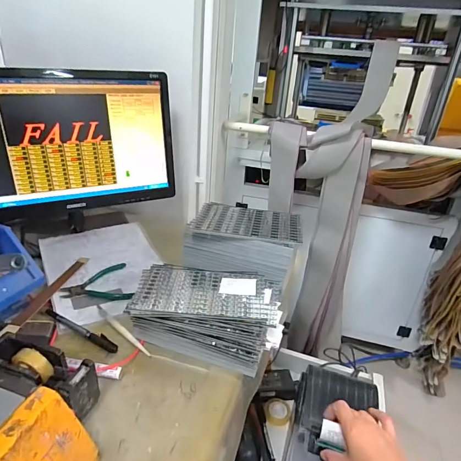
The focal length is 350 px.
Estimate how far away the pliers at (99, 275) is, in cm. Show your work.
Edge pixels: (60, 290), (133, 294)
True span across the view ≈ 13.2 cm
Span in the image = √((133 − 60)² + (294 − 290)²) = 73 px
Depth = focal length × true span / span in the image = 350 × 13.2 / 73 = 63.3 cm
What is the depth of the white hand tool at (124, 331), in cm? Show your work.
Edge pixels: (98, 309), (151, 356)
True span across the view ≈ 11.0 cm
Span in the image = √((151 − 98)² + (356 − 309)²) = 71 px
Depth = focal length × true span / span in the image = 350 × 11.0 / 71 = 54.2 cm
